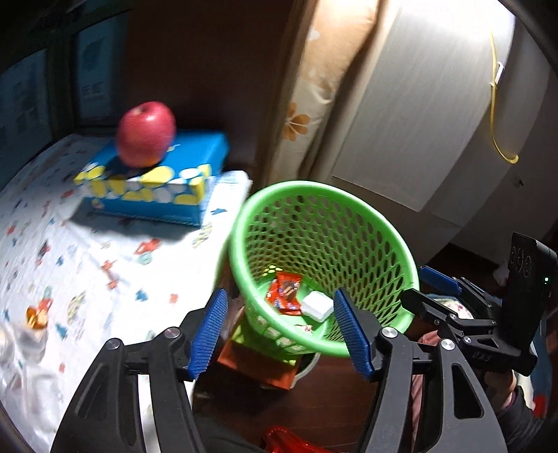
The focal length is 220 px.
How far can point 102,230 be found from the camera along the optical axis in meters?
0.26

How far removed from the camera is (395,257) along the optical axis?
0.32 metres

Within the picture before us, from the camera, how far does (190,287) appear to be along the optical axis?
0.777 ft

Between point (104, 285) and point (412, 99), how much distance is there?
735 millimetres

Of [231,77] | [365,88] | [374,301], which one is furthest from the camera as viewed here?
[365,88]

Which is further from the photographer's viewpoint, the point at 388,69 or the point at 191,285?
the point at 388,69

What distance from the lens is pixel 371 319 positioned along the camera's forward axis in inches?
3.34

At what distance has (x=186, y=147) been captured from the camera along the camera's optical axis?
0.906 ft

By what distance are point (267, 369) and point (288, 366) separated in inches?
2.00

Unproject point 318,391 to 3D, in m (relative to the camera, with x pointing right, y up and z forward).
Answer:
(0.153, -0.594, 0.661)

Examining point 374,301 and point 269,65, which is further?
point 374,301

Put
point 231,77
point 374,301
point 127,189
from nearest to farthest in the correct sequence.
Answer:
point 127,189
point 231,77
point 374,301

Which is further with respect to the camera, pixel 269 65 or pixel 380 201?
pixel 380 201

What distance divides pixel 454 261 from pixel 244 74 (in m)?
1.93

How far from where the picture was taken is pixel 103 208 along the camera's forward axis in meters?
0.26

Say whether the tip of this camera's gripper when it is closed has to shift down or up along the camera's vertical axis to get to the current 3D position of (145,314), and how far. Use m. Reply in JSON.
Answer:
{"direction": "down", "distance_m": 0.056}

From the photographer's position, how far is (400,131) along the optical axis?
1.535 feet

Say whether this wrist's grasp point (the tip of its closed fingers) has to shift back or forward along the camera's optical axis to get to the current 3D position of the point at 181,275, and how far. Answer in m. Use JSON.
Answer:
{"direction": "forward", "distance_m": 0.113}

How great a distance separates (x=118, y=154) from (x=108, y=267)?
152 millimetres

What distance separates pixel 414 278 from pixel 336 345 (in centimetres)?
17.0

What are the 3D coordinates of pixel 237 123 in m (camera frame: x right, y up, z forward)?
(-0.068, 0.190, 0.318)

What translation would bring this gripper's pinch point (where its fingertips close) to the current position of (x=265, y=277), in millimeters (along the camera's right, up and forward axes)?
(-28, -54, 337)

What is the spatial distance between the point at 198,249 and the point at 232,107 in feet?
0.76

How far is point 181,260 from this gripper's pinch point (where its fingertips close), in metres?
0.18

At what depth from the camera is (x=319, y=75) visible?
1.515 ft

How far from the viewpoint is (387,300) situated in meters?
0.30

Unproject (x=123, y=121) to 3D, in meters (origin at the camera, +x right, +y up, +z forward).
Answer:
(-0.192, 0.143, 0.186)
